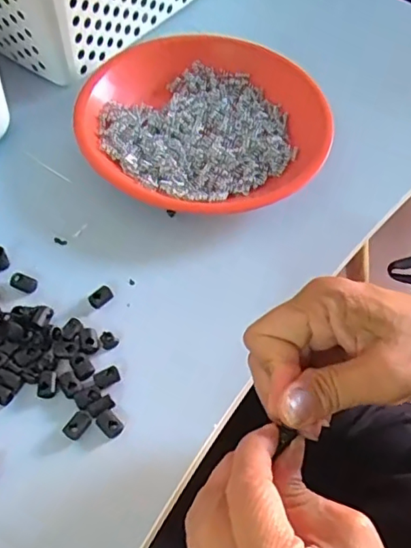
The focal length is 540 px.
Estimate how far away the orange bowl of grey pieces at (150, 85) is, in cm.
43.8
